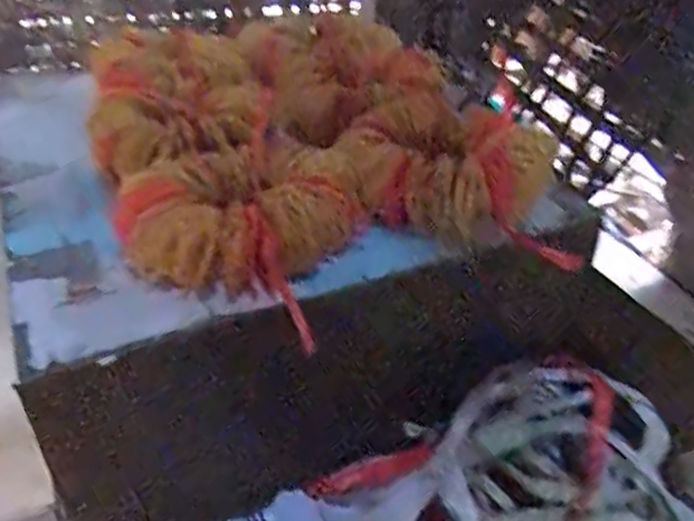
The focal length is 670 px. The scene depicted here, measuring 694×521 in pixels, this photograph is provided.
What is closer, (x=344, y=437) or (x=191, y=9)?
(x=344, y=437)

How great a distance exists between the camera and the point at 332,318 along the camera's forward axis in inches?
22.52

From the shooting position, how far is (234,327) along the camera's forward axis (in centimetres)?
53.0

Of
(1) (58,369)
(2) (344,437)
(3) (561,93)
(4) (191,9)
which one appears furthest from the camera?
(4) (191,9)

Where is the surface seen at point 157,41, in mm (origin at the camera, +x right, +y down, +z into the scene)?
(-223, -256, 783)

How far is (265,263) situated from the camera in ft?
1.75

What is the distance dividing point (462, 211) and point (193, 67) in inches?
15.50

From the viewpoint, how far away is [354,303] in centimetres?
57.5

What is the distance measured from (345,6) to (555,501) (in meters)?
0.93

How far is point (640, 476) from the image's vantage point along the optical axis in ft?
2.03

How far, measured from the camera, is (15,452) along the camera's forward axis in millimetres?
1337

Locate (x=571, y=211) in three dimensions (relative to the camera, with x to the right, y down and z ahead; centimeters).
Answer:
(20.7, -4.5, 62.0)

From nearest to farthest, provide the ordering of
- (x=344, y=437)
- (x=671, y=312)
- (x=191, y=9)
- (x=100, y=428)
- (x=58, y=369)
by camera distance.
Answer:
(x=58, y=369), (x=100, y=428), (x=344, y=437), (x=671, y=312), (x=191, y=9)

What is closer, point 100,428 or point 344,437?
point 100,428

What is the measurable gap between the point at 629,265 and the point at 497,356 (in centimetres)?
25.9

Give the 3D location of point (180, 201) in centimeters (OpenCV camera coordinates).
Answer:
(-12.9, -4.5, 51.8)

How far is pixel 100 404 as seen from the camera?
509mm

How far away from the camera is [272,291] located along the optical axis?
1.768 ft

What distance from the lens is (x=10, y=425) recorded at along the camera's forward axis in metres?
1.32

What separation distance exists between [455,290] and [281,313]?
0.548 ft

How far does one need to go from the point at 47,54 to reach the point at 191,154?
0.67 meters

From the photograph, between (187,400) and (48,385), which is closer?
(48,385)

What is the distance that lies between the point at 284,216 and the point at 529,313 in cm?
27.2
